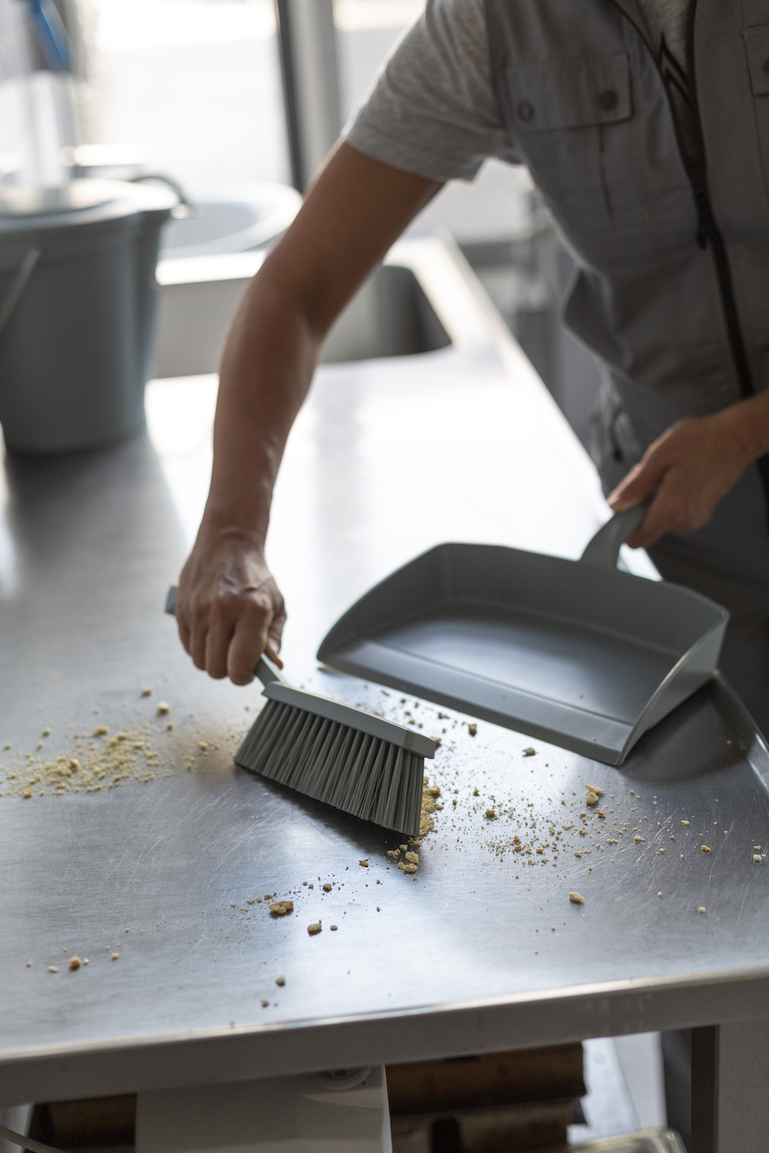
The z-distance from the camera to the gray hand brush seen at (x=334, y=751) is 44 in.
